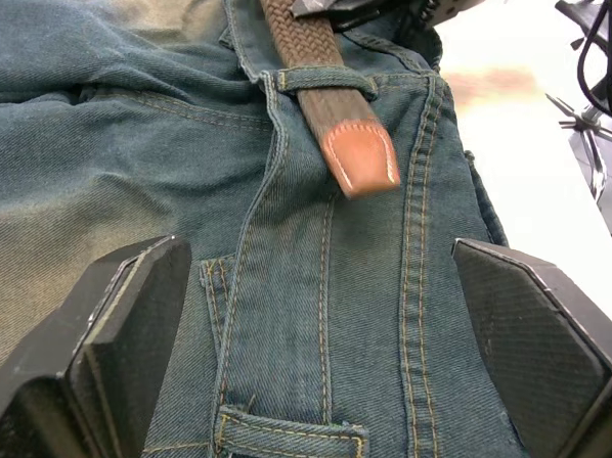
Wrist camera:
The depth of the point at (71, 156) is 6.7 inches.
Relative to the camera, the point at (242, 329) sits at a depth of 5.8 inches.
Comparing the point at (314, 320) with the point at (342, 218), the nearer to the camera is the point at (314, 320).
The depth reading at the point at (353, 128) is 6.8 inches.
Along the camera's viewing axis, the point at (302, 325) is 6.1 inches out.
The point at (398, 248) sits 7.1 inches from the camera.
